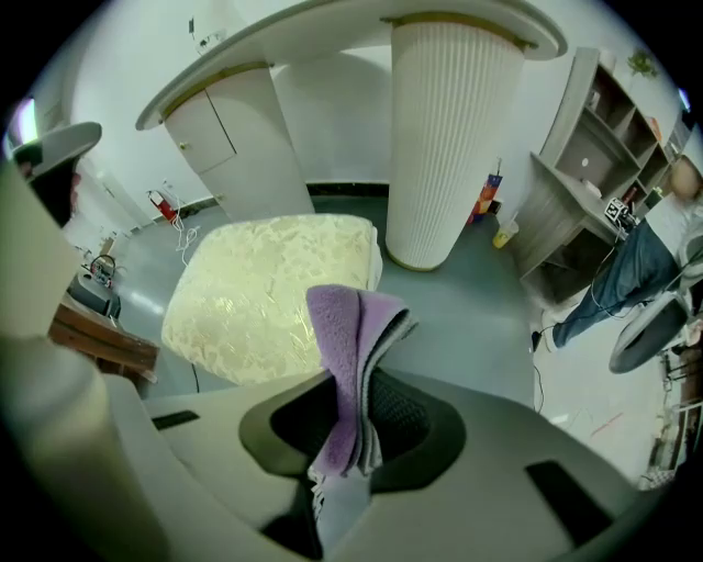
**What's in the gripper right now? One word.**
Cloth

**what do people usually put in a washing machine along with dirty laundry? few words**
Laundry detergent

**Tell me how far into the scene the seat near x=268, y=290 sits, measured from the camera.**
17.3 centimeters.

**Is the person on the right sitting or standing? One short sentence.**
The person is sitting.

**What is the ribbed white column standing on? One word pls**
Floor

